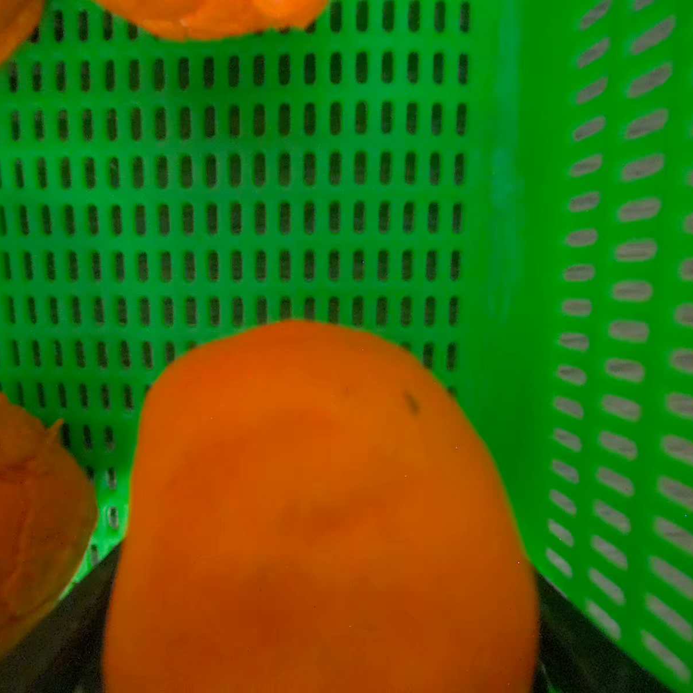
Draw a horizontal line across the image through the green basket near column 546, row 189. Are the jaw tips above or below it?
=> below
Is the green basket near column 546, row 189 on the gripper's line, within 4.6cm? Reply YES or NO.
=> NO
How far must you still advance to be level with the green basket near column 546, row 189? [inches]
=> 1.7in
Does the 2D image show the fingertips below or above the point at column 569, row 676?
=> above
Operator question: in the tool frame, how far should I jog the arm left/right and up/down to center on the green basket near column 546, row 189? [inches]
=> 2.5in to the right / 2.9in up
